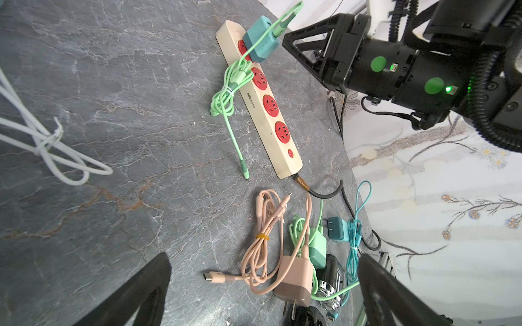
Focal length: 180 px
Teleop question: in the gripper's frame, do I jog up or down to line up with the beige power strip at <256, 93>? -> Shift up.
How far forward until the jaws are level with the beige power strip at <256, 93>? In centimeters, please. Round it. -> 23cm from the fingertips.
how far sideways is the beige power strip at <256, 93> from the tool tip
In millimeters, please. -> 13mm to the left.
